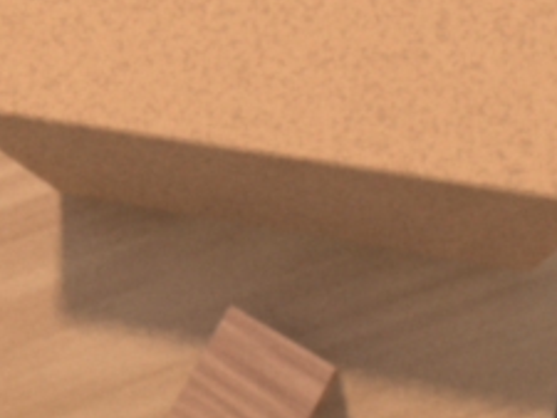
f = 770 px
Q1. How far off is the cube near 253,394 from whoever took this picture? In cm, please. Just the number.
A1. 19.5

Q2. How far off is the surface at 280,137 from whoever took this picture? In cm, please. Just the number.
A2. 16.0

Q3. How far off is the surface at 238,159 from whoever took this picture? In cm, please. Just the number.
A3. 16.8

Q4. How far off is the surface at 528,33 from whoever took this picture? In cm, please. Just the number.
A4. 16.0

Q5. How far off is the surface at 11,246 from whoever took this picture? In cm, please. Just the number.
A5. 24.4

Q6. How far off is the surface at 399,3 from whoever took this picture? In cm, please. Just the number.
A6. 16.5

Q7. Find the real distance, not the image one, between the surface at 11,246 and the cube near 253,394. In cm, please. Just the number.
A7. 9.8

